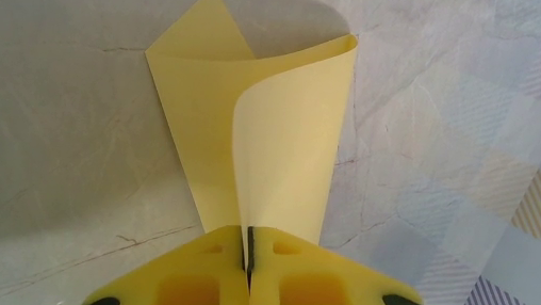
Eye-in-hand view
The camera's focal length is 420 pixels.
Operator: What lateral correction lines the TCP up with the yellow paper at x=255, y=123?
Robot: Right: 0.002m.
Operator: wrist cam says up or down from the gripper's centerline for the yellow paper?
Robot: Up.
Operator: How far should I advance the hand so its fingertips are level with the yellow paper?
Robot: 0.032m.
